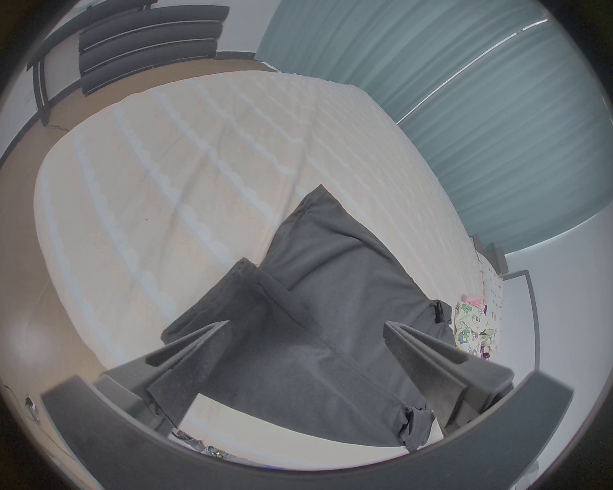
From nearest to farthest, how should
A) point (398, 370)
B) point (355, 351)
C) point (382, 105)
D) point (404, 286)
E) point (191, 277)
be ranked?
point (191, 277) → point (355, 351) → point (398, 370) → point (404, 286) → point (382, 105)

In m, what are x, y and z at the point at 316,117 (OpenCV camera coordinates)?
(0.028, -0.330, 0.365)

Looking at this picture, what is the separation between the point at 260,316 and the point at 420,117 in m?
1.624

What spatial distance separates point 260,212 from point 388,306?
262mm

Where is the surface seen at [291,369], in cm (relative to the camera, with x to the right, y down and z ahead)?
(-1.6, 13.8, 15.8)

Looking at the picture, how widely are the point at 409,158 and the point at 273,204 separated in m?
0.778

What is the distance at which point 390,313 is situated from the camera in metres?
0.267

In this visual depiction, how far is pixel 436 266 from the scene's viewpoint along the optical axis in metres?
0.446

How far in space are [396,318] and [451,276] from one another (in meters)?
0.472

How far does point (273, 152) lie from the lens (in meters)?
0.252

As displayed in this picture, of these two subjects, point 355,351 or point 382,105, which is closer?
point 355,351

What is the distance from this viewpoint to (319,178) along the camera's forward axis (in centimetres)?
28.1

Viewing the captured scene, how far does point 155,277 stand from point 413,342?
0.686 feet

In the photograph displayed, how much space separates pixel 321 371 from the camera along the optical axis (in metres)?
0.172

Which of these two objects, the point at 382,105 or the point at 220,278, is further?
the point at 382,105

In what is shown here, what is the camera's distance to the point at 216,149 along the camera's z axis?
202 millimetres

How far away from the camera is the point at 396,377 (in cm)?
22.7

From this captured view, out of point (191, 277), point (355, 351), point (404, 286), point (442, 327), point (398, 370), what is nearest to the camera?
point (191, 277)

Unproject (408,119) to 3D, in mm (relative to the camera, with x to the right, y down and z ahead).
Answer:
(817, -1004, 997)

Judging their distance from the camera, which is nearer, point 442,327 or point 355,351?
point 355,351

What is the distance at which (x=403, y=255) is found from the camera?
349mm

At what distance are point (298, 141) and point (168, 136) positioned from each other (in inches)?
8.76

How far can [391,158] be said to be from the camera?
0.514 metres
